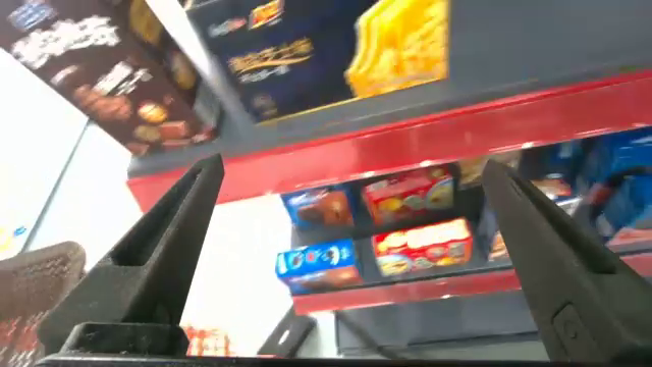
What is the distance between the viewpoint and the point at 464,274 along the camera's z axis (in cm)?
57.0

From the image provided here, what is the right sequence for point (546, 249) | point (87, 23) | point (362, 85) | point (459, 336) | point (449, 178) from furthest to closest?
point (459, 336), point (449, 178), point (362, 85), point (87, 23), point (546, 249)

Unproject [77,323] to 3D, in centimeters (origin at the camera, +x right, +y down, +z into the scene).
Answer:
(-4.8, 2.7, 6.4)

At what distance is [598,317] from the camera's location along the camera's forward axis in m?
0.070

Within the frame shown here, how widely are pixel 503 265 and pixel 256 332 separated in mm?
818

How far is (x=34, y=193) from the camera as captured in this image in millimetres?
1491

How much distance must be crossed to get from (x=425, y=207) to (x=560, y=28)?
1.238ft

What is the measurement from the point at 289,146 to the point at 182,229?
171mm

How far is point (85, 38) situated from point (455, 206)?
0.566 m

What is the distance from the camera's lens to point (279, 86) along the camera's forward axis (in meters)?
0.243

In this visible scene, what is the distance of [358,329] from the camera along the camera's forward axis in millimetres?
927

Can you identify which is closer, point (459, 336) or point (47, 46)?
point (47, 46)

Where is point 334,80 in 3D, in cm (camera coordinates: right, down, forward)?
(0.5, -7.6, 24.2)

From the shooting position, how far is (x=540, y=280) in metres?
0.090

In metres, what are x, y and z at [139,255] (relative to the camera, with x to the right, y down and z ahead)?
(-0.047, 0.017, 0.083)

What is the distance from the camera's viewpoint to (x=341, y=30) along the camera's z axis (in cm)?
21.1

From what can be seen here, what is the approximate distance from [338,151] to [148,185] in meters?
0.164

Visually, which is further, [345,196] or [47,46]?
[345,196]

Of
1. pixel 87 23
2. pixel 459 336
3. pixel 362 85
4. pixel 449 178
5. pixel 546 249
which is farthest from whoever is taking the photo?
pixel 459 336

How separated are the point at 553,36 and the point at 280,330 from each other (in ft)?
3.389

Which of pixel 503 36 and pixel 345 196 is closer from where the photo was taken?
pixel 503 36

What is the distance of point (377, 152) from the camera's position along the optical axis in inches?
10.00

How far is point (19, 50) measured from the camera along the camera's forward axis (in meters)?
0.208
